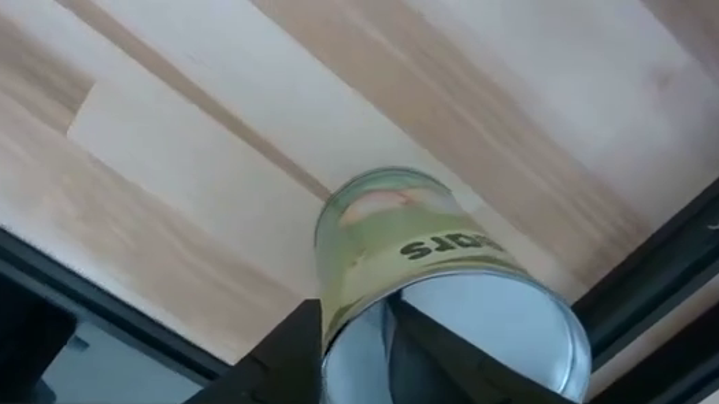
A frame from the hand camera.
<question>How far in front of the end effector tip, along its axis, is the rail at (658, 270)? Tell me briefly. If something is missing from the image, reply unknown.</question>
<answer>Around 8.1 centimeters forward.</answer>
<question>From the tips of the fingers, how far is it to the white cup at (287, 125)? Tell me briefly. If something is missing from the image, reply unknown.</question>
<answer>unknown</answer>
